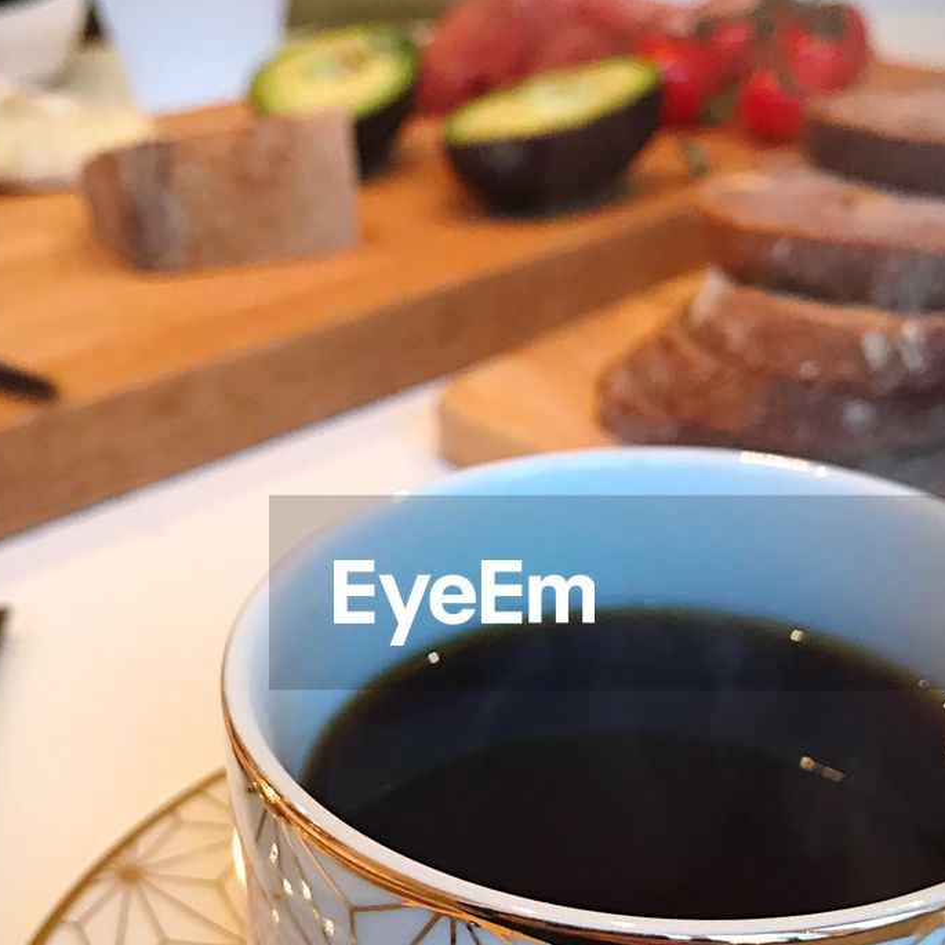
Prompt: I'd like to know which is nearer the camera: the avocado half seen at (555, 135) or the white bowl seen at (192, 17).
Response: avocado half

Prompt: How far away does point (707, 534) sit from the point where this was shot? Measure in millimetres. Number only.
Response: 488

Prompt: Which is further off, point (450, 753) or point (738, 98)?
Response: point (738, 98)

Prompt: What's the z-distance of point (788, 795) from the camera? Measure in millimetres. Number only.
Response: 471

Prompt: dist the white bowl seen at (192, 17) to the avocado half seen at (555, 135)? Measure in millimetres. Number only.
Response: 312

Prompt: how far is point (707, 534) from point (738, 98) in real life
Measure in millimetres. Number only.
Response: 488

